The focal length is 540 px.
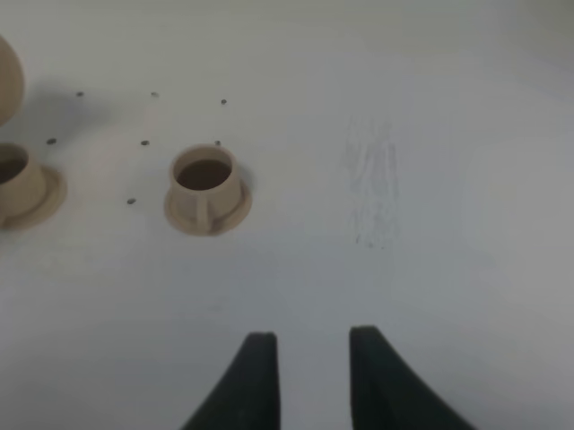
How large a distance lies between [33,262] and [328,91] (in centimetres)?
31.9

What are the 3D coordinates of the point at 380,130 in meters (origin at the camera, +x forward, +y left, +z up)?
(0.515, -0.091, 0.084)

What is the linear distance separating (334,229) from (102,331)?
0.192 meters

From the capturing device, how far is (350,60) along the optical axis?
1.929 ft

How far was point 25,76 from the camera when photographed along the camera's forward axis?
1.898 feet

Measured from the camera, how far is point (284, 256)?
1.389 ft

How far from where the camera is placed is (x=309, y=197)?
462mm

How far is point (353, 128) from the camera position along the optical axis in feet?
1.699

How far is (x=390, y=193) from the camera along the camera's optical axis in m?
0.463

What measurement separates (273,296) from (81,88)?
0.325 m

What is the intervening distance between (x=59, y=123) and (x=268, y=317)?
30.0 centimetres

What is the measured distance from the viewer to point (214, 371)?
364mm

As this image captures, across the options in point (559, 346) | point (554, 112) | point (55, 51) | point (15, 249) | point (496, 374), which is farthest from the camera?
point (55, 51)

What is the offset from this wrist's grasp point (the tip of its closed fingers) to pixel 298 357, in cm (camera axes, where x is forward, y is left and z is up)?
(24.9, -0.4, -6.4)

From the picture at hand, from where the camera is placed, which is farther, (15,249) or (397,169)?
(397,169)

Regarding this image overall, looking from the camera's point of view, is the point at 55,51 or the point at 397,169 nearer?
the point at 397,169

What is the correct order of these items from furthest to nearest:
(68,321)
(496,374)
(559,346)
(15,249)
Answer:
(15,249) > (68,321) > (496,374) > (559,346)

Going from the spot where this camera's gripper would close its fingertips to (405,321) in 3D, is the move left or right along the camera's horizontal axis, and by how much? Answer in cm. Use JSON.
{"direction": "right", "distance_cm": 8.1}

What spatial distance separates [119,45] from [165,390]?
417 mm

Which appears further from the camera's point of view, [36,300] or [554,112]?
[554,112]

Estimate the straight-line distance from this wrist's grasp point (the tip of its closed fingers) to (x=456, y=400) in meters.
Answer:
0.265

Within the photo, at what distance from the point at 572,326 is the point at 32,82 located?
1.795 ft

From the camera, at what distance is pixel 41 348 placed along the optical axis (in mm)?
378

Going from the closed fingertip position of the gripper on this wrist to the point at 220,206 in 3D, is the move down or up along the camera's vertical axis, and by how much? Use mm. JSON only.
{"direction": "up", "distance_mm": 40}

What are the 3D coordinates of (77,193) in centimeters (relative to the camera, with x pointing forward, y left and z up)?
(47.1, 18.0, 2.2)

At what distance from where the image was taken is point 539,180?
468mm

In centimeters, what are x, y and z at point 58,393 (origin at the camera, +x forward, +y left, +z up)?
(9.2, 3.8, -3.0)
